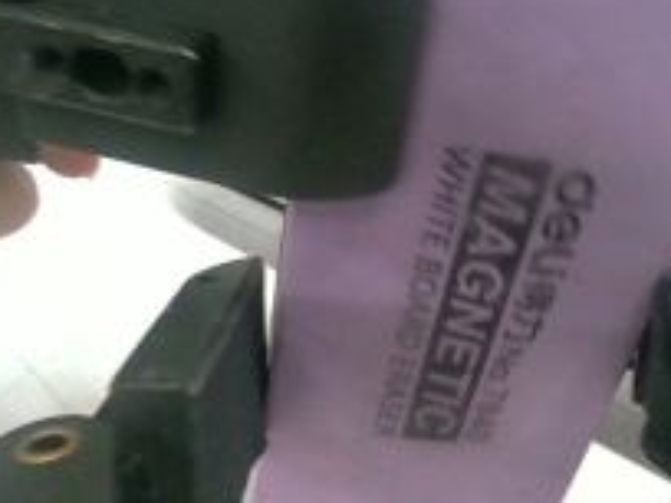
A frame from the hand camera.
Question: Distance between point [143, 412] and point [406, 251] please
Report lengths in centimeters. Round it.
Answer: 3 cm.

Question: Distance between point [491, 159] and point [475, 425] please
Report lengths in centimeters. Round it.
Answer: 4 cm.

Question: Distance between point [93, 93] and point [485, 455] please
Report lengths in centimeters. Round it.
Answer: 7 cm.

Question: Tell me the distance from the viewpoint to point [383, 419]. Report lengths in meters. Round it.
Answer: 0.09 m.

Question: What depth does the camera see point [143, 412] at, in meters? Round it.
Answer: 0.07 m.

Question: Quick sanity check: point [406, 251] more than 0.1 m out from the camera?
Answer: No.

